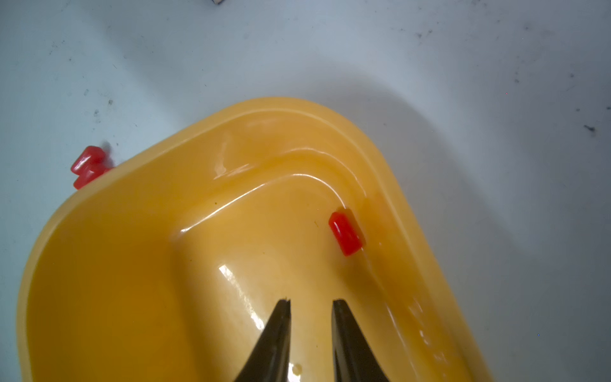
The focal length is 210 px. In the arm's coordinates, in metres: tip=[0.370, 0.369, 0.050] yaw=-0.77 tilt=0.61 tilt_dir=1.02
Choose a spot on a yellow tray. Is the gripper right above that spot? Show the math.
Yellow tray: at (168, 256)
Spot straight below the gripper: (316, 286)
Error right in the image ~ -0.098 m
Error up in the image ~ 0.015 m
Image right, in the arm's axes = (cos(yaw), sin(yaw)) = (cos(-0.77), sin(-0.77)) = (0.718, -0.696)
Image up, in the arm's axes = (-sin(yaw), cos(yaw)) = (0.696, 0.718)
Move = error right * image right + error up * image up = -0.098 * (0.718, -0.696) + 0.015 * (0.696, 0.718) = (-0.060, 0.079) m
New position = tip + move = (0.370, 0.369) + (-0.060, 0.079) = (0.310, 0.448) m
Distance to move = sqrt((-0.060)**2 + 0.079**2) = 0.099 m
Lined up (within 0.02 m)? 0.099 >= 0.02, so no
